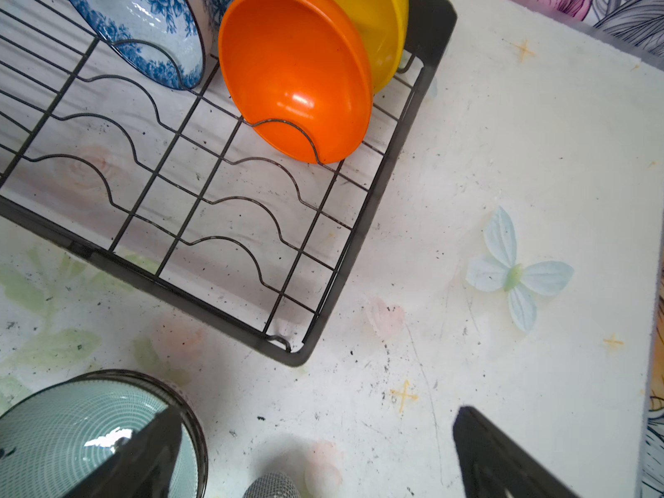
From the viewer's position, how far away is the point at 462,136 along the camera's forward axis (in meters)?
0.300

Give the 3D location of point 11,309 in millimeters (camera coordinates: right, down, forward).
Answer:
(-250, 43, 202)

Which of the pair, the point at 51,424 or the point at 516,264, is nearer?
the point at 51,424

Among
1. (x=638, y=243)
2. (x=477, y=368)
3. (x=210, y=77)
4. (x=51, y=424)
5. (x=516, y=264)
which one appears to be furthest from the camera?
(x=638, y=243)

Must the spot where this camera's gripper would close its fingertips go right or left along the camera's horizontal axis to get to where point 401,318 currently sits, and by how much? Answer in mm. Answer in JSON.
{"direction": "right", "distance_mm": 69}

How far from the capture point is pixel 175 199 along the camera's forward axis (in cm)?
23.0

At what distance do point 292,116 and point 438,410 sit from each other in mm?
271

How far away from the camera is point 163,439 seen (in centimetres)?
7.5

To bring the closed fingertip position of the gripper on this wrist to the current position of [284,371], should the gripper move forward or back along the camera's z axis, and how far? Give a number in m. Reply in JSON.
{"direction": "forward", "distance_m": 0.140}

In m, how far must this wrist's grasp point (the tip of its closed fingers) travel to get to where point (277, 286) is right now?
0.154

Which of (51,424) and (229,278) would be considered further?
(229,278)

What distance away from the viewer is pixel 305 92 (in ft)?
0.727

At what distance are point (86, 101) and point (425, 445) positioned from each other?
402mm

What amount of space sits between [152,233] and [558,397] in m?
0.400

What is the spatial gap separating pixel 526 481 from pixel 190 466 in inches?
6.49

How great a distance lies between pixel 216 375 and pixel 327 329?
0.324 feet

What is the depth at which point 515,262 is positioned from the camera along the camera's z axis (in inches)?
11.38

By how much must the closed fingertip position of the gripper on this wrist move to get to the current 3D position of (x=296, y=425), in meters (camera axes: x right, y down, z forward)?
(-0.024, 0.084, 0.135)

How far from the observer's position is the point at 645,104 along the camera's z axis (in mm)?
353

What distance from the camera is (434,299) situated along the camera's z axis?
26.7cm

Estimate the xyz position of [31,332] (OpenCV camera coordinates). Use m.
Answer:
(-0.234, 0.060, 0.202)

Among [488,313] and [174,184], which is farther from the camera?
[488,313]

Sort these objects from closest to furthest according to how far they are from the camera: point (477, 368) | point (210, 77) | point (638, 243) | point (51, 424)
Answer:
point (51, 424) < point (210, 77) < point (477, 368) < point (638, 243)

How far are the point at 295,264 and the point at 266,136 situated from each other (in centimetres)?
10.6

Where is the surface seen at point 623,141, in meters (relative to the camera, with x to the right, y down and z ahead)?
(0.327, -0.112, 0.338)

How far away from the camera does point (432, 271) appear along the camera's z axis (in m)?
0.271

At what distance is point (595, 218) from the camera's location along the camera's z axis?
31.5 centimetres
